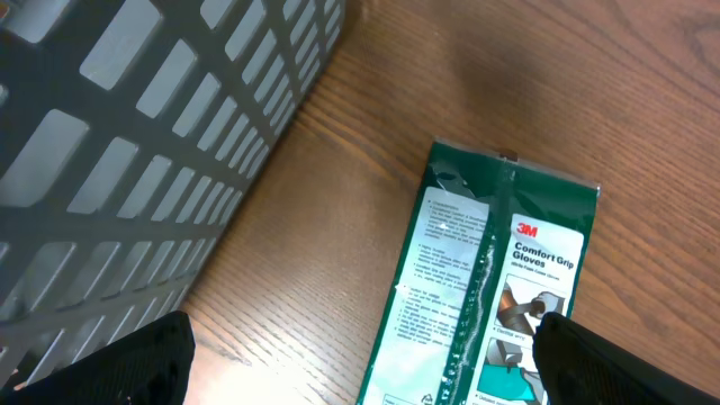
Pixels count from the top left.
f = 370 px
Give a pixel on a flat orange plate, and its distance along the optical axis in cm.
I can't tell, because I don't see any flat orange plate.
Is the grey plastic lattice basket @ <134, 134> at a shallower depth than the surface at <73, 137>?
no
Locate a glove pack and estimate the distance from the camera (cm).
<494, 280>, 27 centimeters
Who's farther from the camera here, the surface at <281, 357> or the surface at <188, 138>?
the surface at <281, 357>
